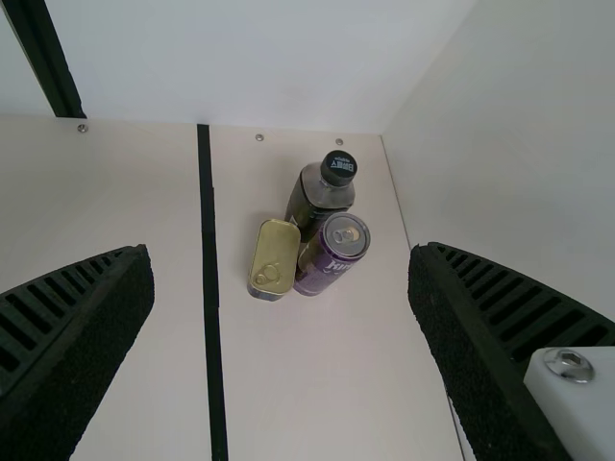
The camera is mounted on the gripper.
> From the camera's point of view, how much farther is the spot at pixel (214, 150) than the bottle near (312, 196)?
The spot at pixel (214, 150) sits 132 millimeters further back.
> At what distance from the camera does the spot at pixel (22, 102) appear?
506 millimeters or so.
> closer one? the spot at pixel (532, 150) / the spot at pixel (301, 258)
That's the spot at pixel (532, 150).
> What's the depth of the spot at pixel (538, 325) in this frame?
Looks like 72 millimeters.
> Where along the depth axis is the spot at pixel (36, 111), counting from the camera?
Roughly 522 millimeters from the viewpoint.
